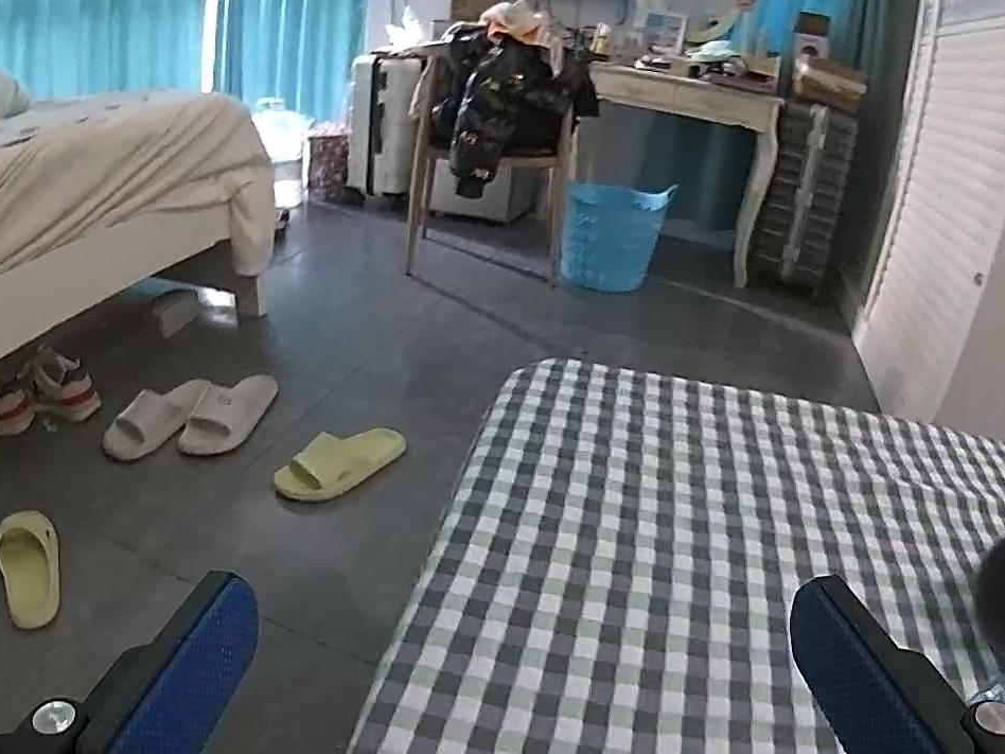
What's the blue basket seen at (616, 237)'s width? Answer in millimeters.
315
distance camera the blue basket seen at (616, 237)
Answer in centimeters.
199.9
